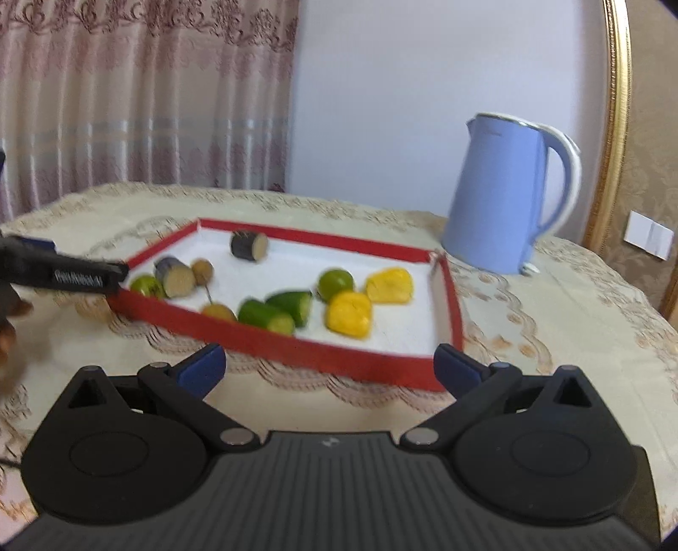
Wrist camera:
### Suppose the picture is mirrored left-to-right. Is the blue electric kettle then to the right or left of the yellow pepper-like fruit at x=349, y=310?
Left.

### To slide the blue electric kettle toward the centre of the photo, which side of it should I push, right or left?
Right.

